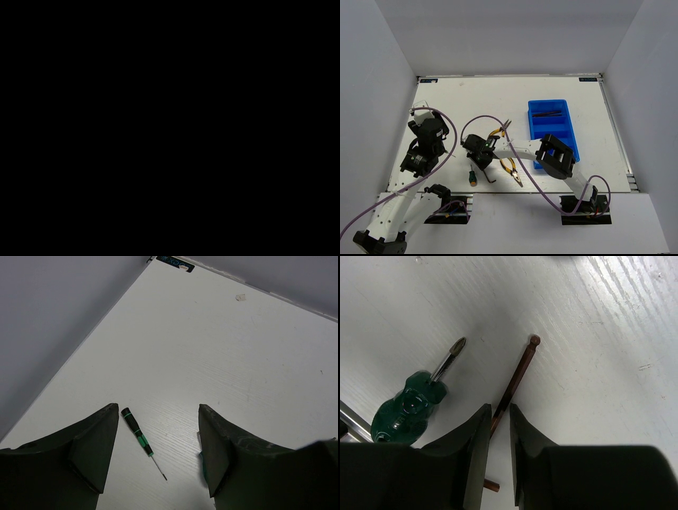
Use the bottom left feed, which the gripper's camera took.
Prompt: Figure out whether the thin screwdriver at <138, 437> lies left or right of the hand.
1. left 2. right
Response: 1

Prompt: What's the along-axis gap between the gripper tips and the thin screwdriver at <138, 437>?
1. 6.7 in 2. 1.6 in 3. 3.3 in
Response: 3

